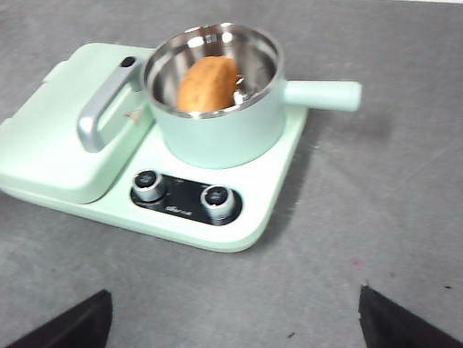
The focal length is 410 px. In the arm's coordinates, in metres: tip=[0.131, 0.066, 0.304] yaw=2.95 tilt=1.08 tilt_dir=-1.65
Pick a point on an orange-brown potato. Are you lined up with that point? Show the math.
Orange-brown potato: pixel (206, 83)
Where the gripper would land if lowered straight down: below the image
Error right in the image ≈ -0.059 m
Error up in the image ≈ 0.320 m
Image right, in the arm's axes = (cos(yaw), sin(yaw)) = (cos(2.95), sin(2.95)) = (-0.982, 0.190)
Image up, in the arm's axes = (-sin(yaw), cos(yaw)) = (-0.190, -0.982)
Move = error right · image right + error up · image up = -0.059 · (-0.982, 0.190) + 0.320 · (-0.190, -0.982) = (-0.003, -0.325) m
New position = tip + move = (0.131, 0.066) + (-0.003, -0.325) = (0.128, -0.259) m
Distance to move = √((-0.003)² + (-0.325)²) = 0.325 m
Lined up (within 0.02 m)? 0.325 ≥ 0.02, so no
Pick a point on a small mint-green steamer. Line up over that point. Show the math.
Small mint-green steamer: pixel (218, 123)
Where the gripper would land if lowered straight down: below the image
Error right in the image ≈ -0.047 m
Error up in the image ≈ 0.270 m
Image right, in the arm's axes = (cos(yaw), sin(yaw)) = (cos(2.95), sin(2.95)) = (-0.982, 0.190)
Image up, in the arm's axes = (-sin(yaw), cos(yaw)) = (-0.190, -0.982)
Move = error right · image right + error up · image up = -0.047 · (-0.982, 0.190) + 0.270 · (-0.190, -0.982) = (-0.005, -0.274) m
New position = tip + move = (0.131, 0.066) + (-0.005, -0.274) = (0.126, -0.208) m
Distance to move = √((-0.005)² + (-0.274)²) = 0.274 m
Lined up before moving (within 0.02 m)? 0.274 ≥ 0.02, so no
